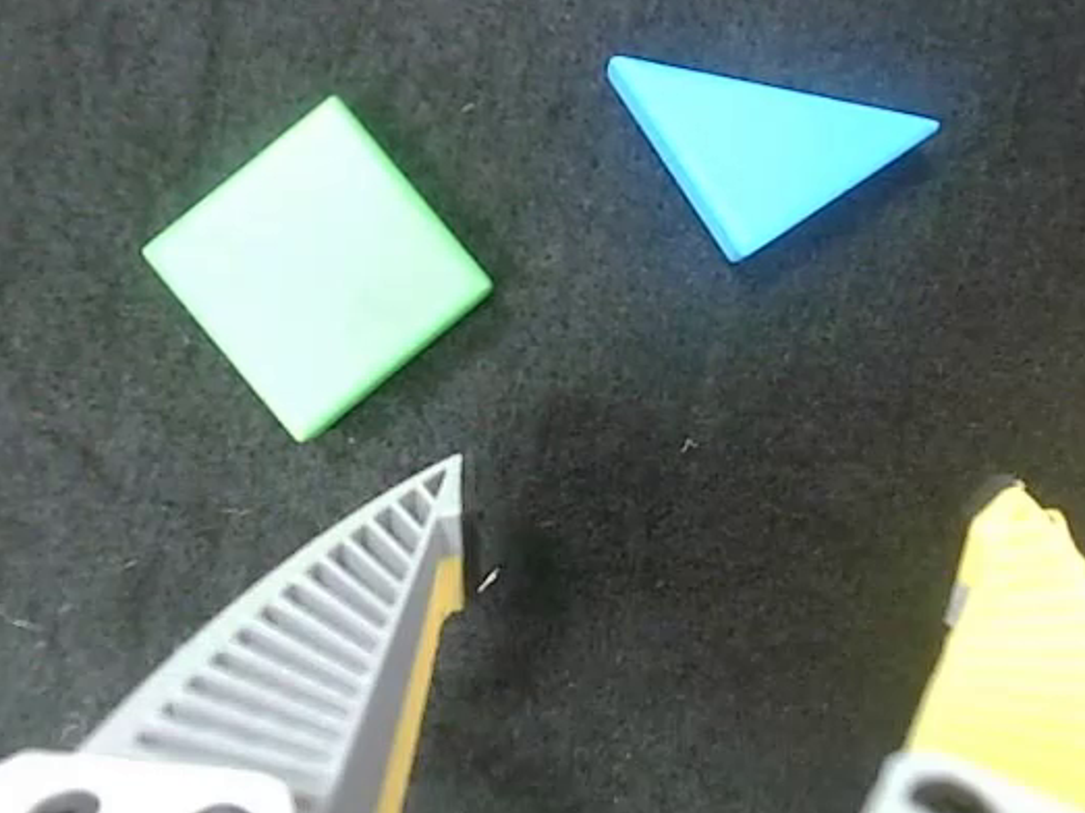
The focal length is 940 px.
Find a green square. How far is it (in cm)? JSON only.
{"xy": [314, 266], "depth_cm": 13.1}
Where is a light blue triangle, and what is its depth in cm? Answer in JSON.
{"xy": [764, 156], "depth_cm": 13.3}
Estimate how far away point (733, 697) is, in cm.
14.1
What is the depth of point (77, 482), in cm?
14.0
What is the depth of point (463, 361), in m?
0.14
